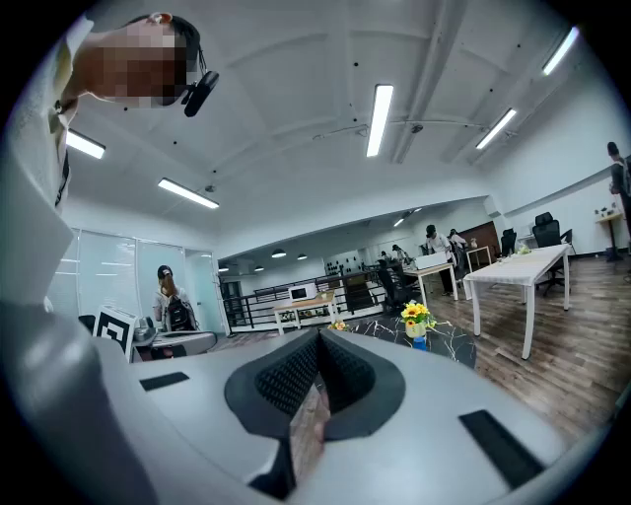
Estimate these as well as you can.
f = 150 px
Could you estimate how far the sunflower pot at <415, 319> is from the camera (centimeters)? 65.5 centimeters.
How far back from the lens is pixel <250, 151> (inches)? 99.2 inches.
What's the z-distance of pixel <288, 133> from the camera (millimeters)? 2336 millimeters.
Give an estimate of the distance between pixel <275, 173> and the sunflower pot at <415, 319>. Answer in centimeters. 388.0 centimeters.
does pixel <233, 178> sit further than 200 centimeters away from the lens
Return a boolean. True
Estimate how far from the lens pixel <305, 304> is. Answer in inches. 91.3 inches.
